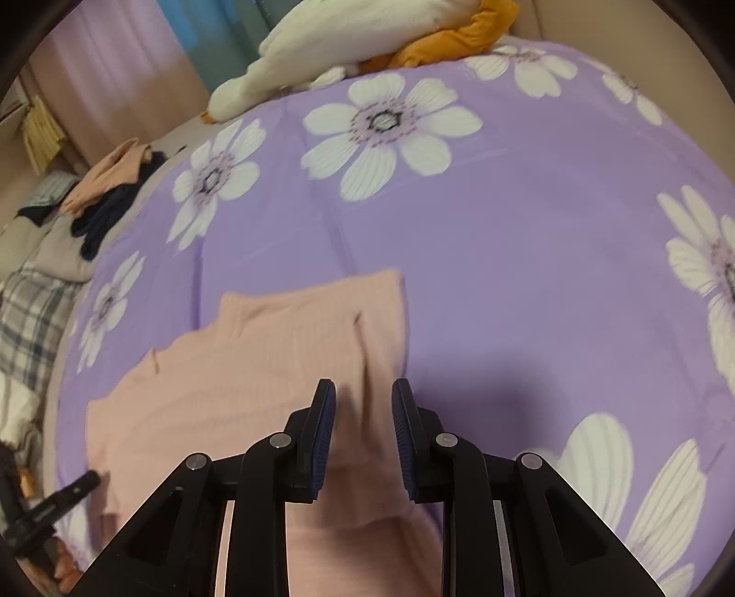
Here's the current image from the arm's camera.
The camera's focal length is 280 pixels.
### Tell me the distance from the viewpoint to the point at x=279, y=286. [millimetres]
229 millimetres

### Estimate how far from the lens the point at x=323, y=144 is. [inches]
12.3 inches

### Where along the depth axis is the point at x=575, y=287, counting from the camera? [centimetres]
15.0 centimetres

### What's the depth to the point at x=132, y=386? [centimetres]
22.3 centimetres

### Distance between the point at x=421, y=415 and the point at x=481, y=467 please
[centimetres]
3.1 centimetres

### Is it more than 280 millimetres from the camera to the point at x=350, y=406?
nope

